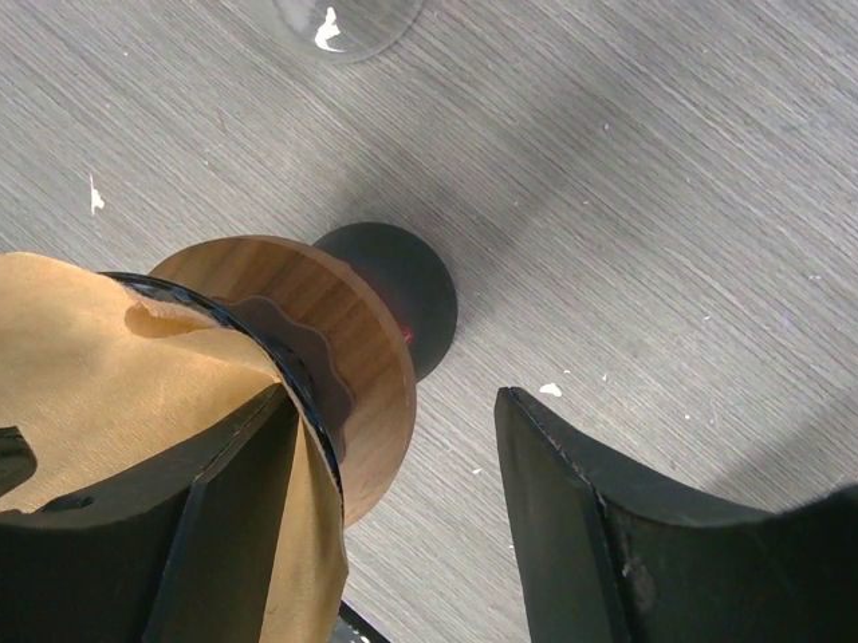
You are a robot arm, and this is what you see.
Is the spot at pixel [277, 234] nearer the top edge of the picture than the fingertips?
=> yes
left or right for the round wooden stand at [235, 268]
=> left
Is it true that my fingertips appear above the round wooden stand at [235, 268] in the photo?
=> no
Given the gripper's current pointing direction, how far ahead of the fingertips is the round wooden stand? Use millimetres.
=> 39 millimetres
